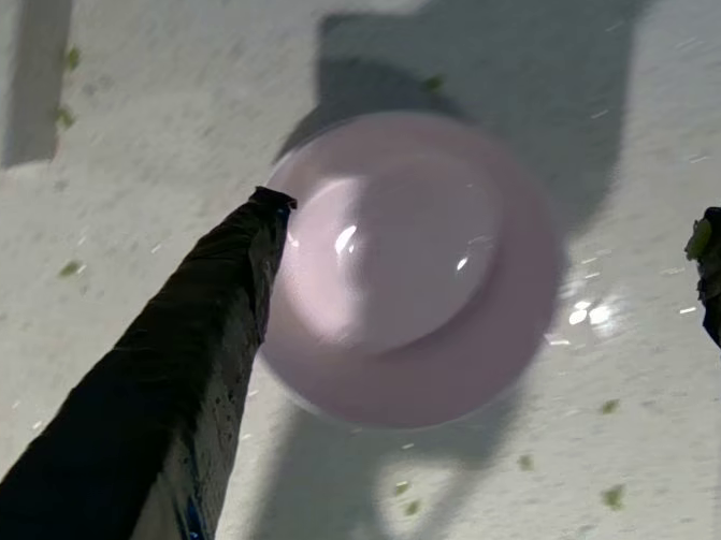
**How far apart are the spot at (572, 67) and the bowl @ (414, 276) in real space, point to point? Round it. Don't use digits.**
Eleven centimetres.

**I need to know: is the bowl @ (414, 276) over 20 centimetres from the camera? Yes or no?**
Yes.

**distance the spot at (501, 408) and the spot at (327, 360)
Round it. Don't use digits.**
Eight centimetres.

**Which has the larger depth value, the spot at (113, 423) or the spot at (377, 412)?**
The spot at (377, 412).

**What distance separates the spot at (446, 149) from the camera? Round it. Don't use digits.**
Twenty-nine centimetres.

